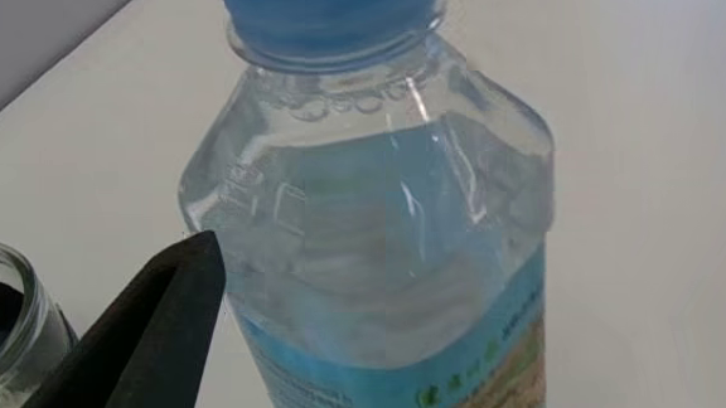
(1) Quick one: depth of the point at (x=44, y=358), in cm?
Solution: about 24.8 cm
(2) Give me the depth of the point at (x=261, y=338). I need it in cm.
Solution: about 14.7 cm
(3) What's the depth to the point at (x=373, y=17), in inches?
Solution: about 4.5 in
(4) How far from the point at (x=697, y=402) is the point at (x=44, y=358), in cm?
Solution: about 19.7 cm
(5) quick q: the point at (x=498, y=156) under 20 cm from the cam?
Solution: yes
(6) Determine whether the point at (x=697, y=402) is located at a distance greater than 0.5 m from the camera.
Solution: no
